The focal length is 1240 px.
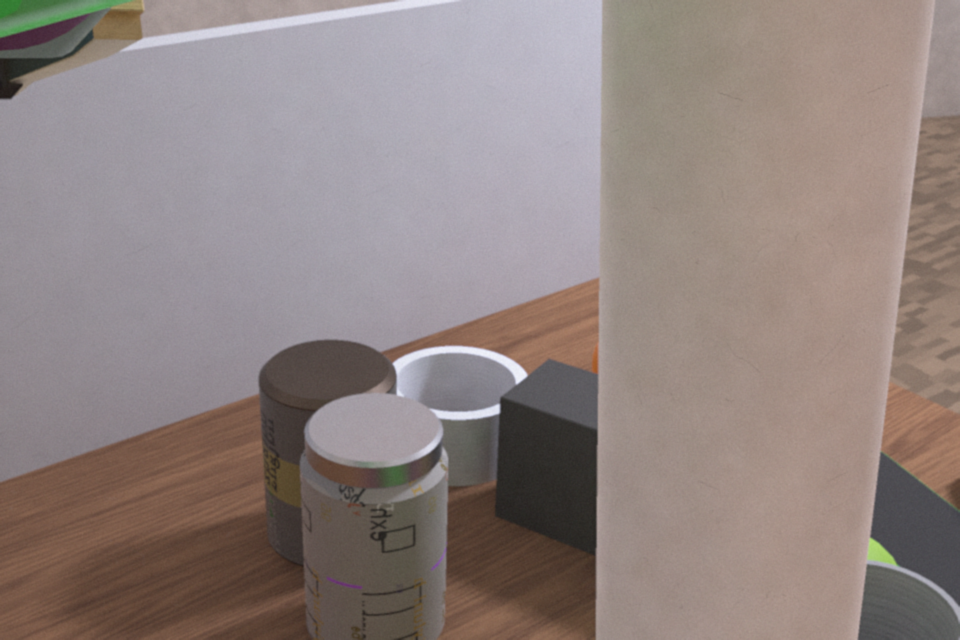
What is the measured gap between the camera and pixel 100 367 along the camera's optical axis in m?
0.77

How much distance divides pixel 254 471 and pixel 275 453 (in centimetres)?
11.8

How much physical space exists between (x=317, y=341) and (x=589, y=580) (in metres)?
0.20

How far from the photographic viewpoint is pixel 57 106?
0.69 metres

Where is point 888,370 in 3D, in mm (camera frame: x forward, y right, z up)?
(338, 111, -14)

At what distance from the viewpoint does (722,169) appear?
29.6cm

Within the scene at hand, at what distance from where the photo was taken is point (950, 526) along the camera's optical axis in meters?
0.73

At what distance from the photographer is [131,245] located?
752 millimetres

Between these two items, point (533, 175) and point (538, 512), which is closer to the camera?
point (538, 512)

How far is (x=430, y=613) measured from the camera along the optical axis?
61.9cm

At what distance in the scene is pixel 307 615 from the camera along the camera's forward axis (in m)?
0.63

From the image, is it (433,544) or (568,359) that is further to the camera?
(568,359)

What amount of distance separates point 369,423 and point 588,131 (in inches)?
17.58

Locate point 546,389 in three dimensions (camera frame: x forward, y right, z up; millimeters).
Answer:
(710, 38, -40)

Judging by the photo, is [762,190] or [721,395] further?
[721,395]

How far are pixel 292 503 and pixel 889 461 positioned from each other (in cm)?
38.1

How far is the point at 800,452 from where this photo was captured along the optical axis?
1.070 ft
